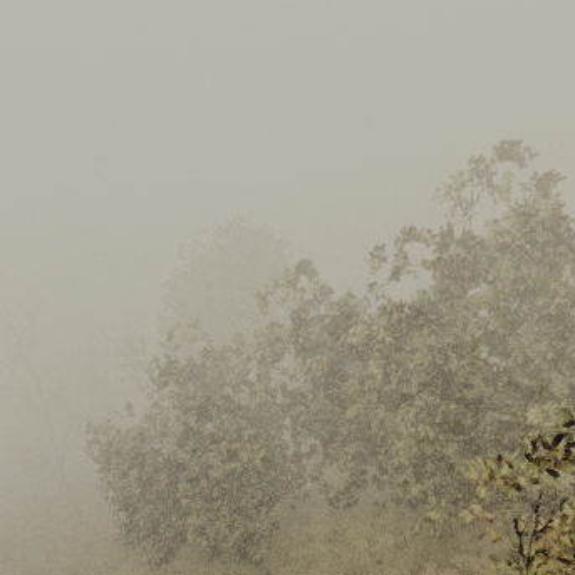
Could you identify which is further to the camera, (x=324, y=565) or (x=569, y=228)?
(x=324, y=565)

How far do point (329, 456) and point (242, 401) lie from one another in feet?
10.3

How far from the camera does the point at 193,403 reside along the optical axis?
15.1 meters

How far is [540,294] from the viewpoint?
1068cm

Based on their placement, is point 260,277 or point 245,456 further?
point 260,277

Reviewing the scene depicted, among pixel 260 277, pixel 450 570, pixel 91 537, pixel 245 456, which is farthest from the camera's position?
pixel 260 277

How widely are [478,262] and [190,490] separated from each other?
9210 mm

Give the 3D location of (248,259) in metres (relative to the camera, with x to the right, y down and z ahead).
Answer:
(-2.55, -1.57, 34.39)

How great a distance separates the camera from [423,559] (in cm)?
1105

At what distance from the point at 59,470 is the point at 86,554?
1938 cm

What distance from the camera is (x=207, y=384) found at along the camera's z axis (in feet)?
60.7

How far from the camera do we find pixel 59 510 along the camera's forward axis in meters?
31.1

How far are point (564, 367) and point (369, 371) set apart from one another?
3.71 metres

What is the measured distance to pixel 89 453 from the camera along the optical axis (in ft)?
67.9

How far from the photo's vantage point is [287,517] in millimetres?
15222

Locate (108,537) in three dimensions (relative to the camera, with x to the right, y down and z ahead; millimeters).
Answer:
(-7293, 10199, 20339)

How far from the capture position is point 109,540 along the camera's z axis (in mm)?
20343

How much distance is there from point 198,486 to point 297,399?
3779 mm

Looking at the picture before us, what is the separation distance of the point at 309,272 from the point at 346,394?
434 cm

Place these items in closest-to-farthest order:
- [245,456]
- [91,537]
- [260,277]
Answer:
[245,456] < [91,537] < [260,277]

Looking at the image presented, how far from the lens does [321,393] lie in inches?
603

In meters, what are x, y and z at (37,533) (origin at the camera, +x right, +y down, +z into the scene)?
(-13.19, 13.07, 26.23)

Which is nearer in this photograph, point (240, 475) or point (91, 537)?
point (240, 475)
